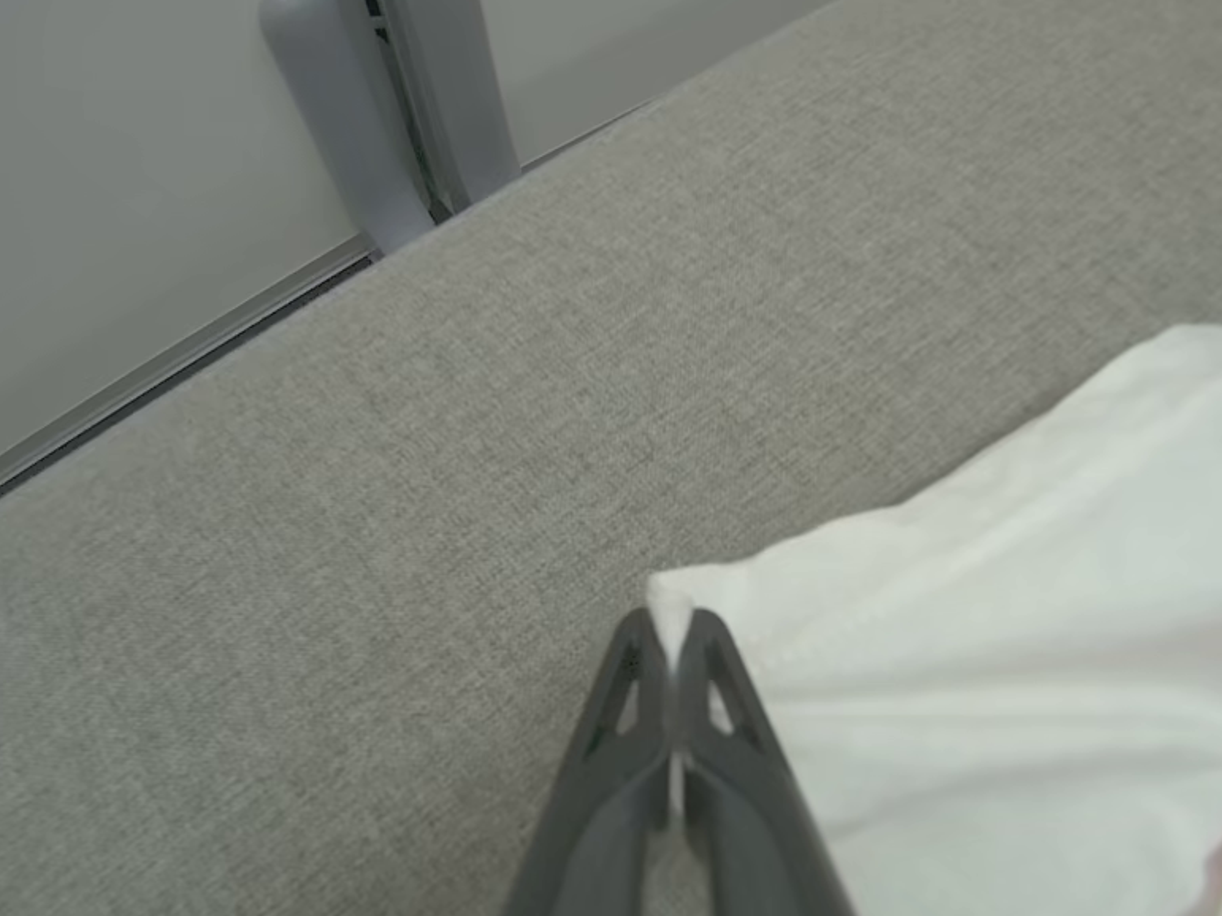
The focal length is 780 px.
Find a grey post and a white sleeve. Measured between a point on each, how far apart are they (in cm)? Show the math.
Grey post: pixel (344, 113), depth ≈ 42.0 cm
White sleeve: pixel (1073, 606), depth ≈ 14.1 cm
Difference in the image plane ≈ 37.0 cm
Depth difference = 42.0 − 14.1 = 27.9 cm
Straight-line distance = √(difference in the image plane² + depth difference²) = √(37.0² + 27.9²) = 46.3 cm
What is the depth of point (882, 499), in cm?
15.3
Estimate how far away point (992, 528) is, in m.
0.15
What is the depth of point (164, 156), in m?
0.38
